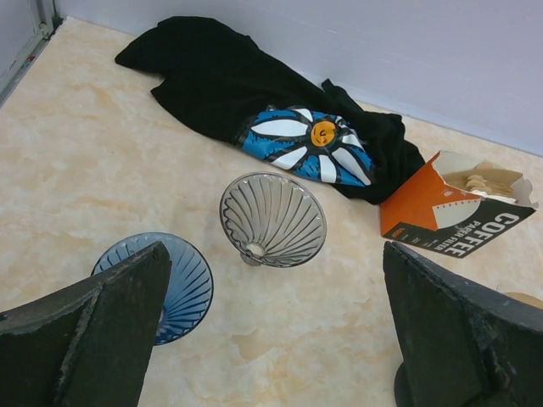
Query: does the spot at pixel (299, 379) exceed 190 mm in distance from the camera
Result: Yep
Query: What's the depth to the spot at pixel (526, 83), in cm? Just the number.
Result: 67.1
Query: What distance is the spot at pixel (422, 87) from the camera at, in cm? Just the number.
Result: 68.8
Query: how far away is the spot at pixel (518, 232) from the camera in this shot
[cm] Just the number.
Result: 60.2
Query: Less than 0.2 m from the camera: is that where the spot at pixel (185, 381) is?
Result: Nope
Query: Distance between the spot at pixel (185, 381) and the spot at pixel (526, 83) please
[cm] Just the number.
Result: 75.5
